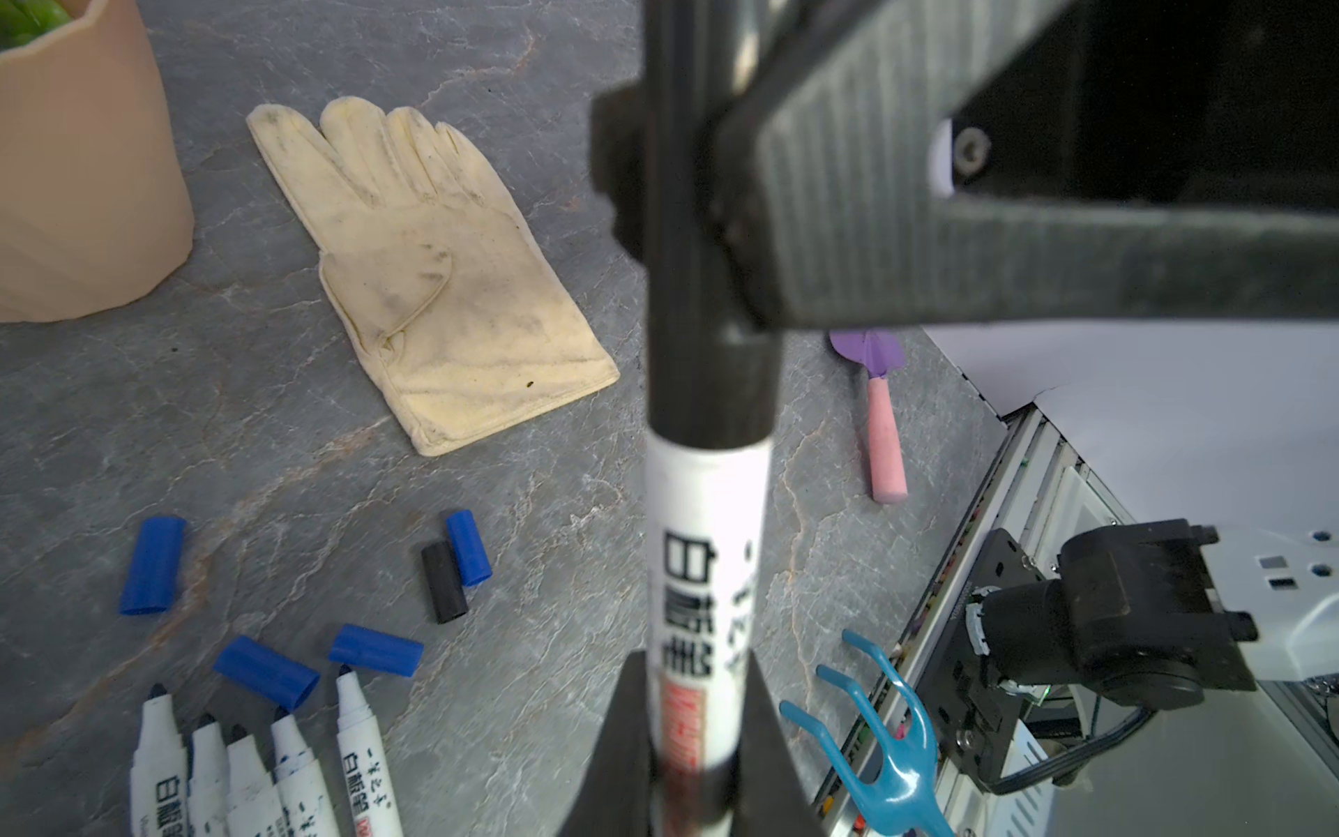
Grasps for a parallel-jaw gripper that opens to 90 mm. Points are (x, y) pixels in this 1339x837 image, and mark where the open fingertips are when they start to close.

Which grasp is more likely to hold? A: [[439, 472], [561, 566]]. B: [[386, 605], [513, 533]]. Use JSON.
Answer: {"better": "B", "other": "slips"}

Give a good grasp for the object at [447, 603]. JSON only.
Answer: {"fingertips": [[400, 590], [505, 546]]}

